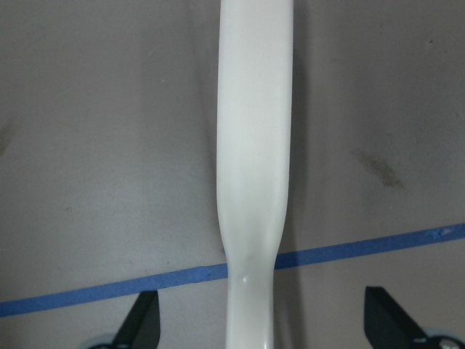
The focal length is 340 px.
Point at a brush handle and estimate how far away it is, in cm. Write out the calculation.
Location: (256, 27)
Opposite edges: (217, 173), (288, 175)
Size in pixels = sqrt((288 - 217)**2 + (175 - 173)**2) = 71 px
True size ~ 3.8 cm
Depth = focal length * true size / size in pixels = 340 * 3.8 / 71 = 18.2 cm
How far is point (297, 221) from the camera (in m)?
0.226
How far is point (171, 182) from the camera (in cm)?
22.7
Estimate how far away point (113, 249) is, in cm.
22.8
